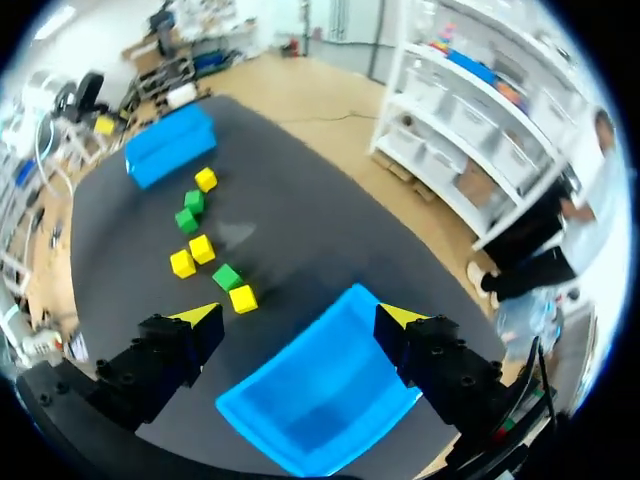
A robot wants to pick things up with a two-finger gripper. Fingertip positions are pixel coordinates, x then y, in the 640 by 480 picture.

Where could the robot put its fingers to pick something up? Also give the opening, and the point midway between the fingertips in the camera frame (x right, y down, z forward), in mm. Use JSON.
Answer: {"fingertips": [[196, 190], [219, 175]], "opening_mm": 57, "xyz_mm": [-204, -104, 393]}

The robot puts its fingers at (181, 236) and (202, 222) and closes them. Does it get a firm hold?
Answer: Yes

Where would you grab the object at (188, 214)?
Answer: [[178, 231], [200, 216]]

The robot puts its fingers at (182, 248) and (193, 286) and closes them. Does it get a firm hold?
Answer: Yes

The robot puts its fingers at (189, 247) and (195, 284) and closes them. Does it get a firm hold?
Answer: No

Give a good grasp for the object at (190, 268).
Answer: [[185, 248], [188, 286]]

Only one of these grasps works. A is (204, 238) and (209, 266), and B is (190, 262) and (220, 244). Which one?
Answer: A

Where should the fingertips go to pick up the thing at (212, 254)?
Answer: [[199, 234], [211, 272]]

